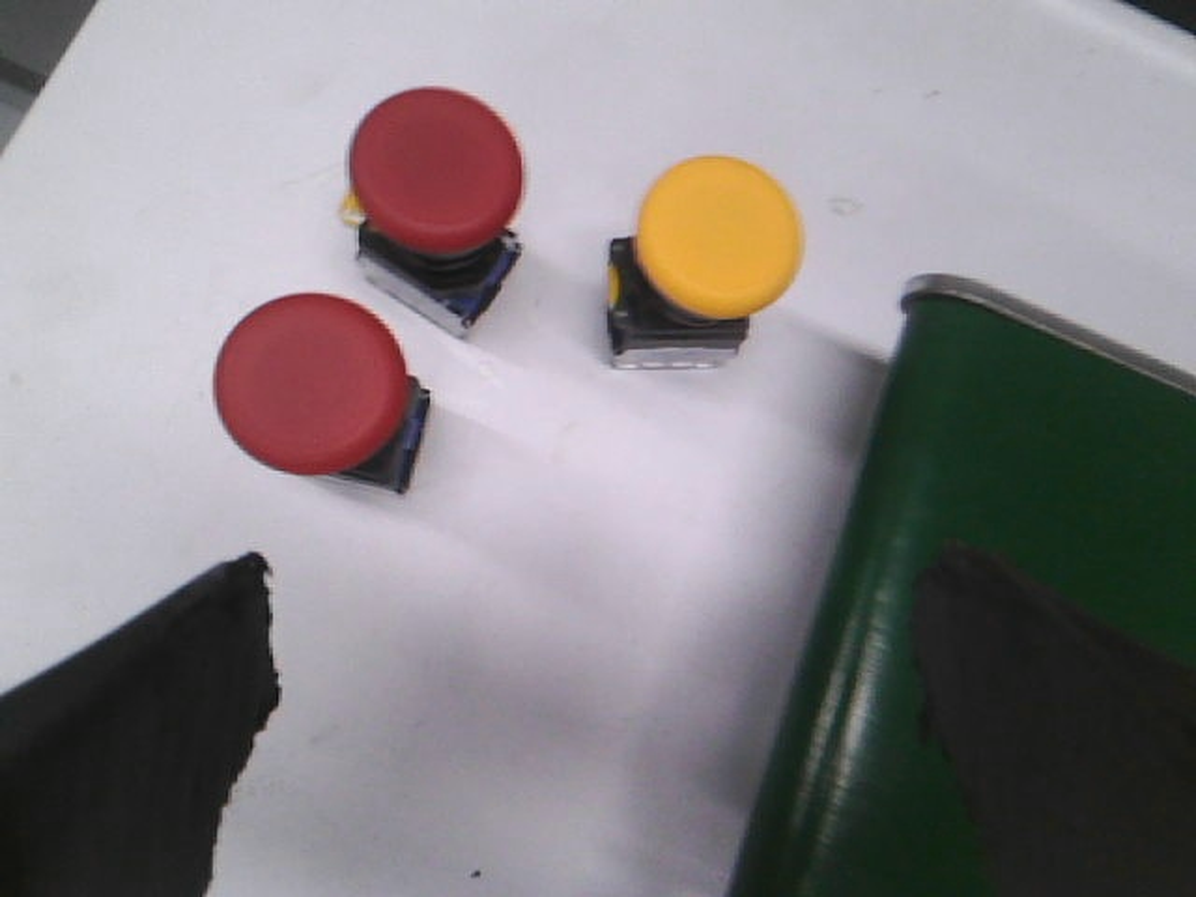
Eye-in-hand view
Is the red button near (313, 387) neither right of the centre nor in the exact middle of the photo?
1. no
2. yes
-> 2
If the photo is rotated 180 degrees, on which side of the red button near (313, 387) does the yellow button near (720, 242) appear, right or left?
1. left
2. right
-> 1
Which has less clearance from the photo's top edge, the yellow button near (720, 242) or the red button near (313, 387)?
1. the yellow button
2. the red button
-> 1
